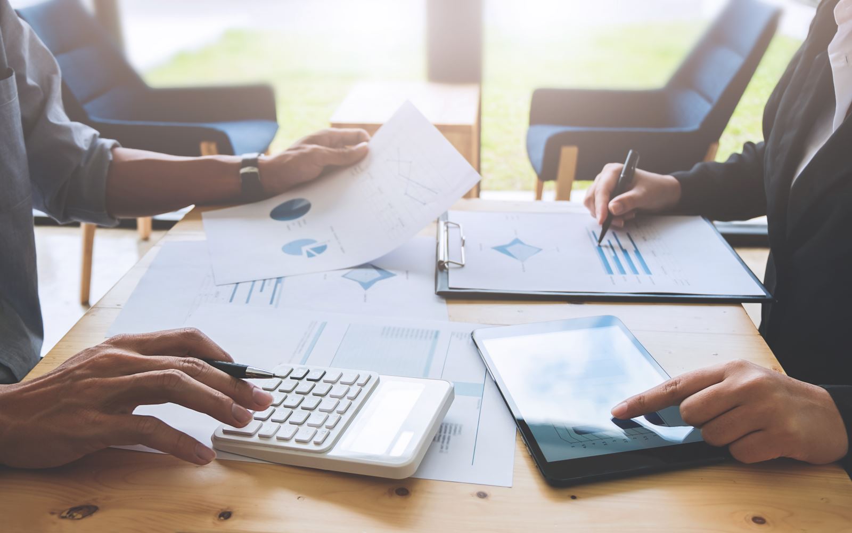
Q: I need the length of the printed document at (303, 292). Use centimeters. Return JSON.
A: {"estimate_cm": 28.1}
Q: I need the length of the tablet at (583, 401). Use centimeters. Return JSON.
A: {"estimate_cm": 19.9}
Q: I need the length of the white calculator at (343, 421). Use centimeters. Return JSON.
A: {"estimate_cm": 16.0}
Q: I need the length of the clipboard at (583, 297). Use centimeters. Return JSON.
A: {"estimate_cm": 30.7}
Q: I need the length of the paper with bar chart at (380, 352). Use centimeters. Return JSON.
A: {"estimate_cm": 27.0}
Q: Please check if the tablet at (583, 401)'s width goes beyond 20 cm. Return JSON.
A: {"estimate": false}
